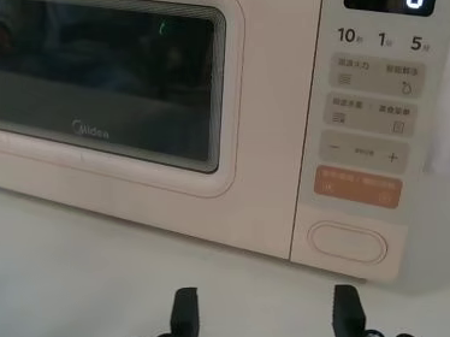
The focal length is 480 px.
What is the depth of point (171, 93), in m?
0.36
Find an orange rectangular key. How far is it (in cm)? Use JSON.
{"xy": [357, 185], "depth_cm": 32.9}
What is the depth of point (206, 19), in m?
0.33
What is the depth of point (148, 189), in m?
0.39
